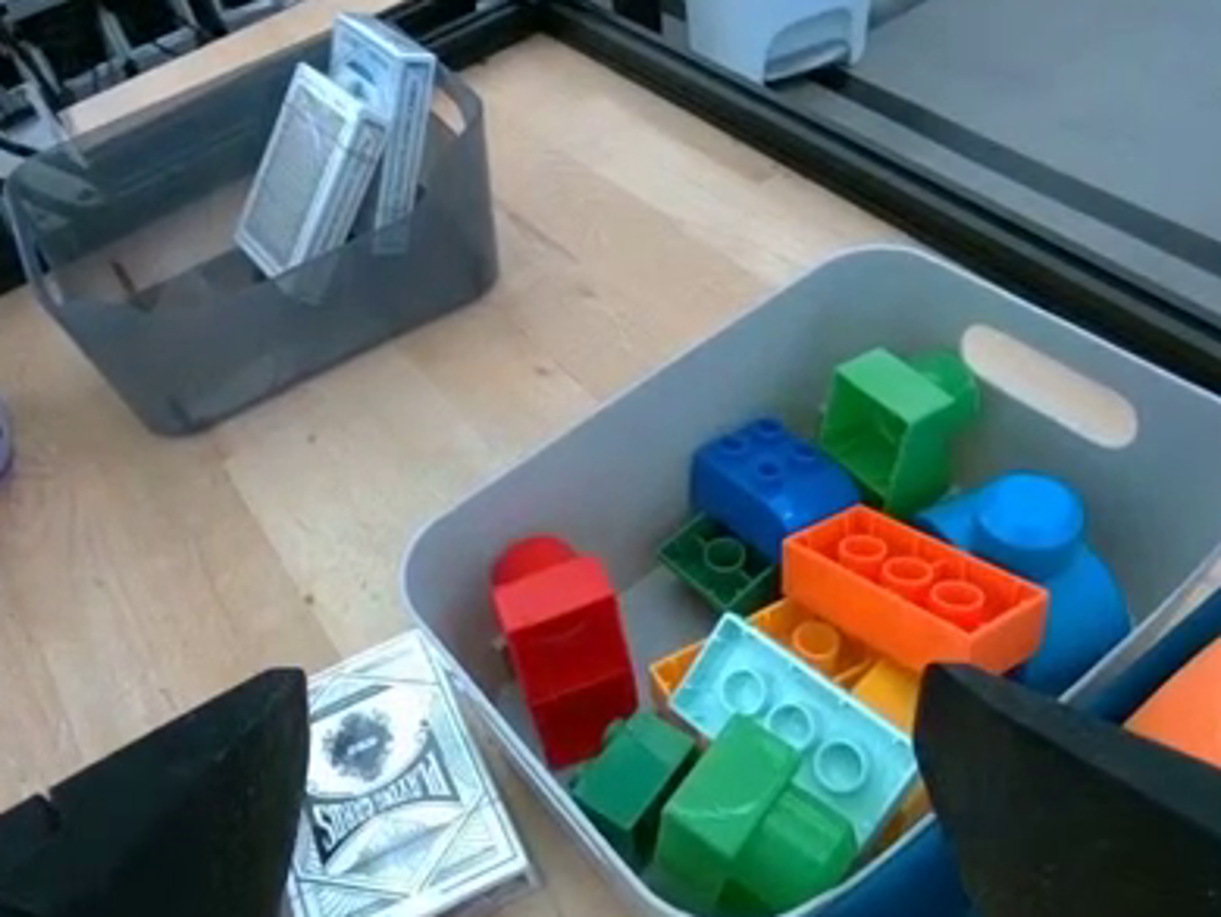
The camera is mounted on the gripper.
Which is at a greater distance from the camera, the dark grey bin or the orange brick near column 887, row 583?
The dark grey bin.
In the real world, how long is the orange brick near column 887, row 583?
7.0 centimetres.
Test: the orange brick near column 887, row 583 width greater than 2 centimetres? Return a boolean.
True
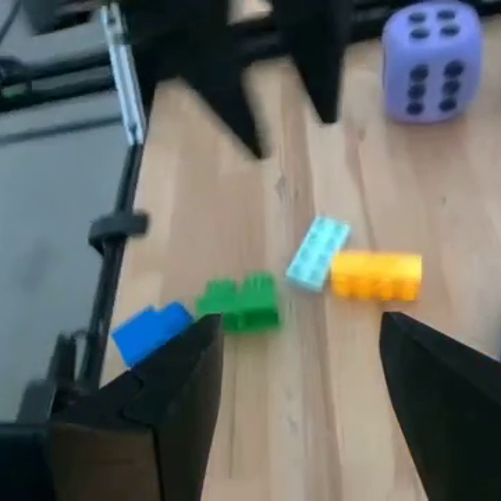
Which is at a greater distance from the camera, the blue brick near column 327, row 235 or the yellow brick near column 373, row 276?
The blue brick.
In the real world, how long is the yellow brick near column 373, row 276?
6.3 centimetres.
Test: the yellow brick near column 373, row 276 width greater than 2 centimetres? Return a boolean.
True
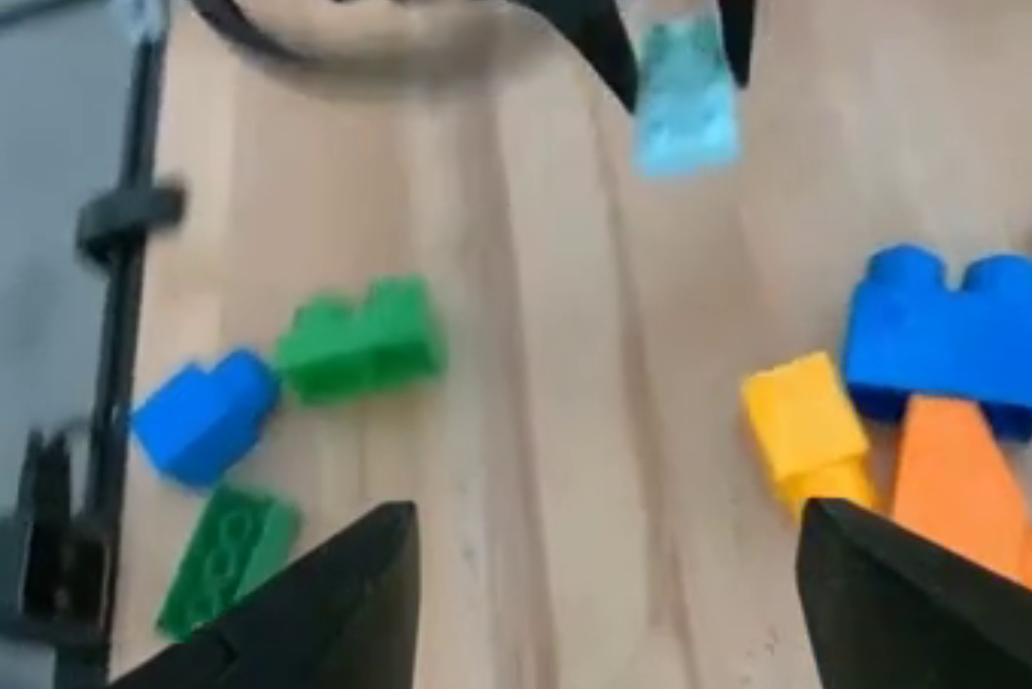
Which is at a greater distance from the camera, the green brick near column 362, row 350 or the blue brick near column 963, row 344?
The green brick.
In the real world, how long is the green brick near column 362, row 350?
6.6 centimetres.
Test: the green brick near column 362, row 350 width greater than 2.3 centimetres? Return a boolean.
True
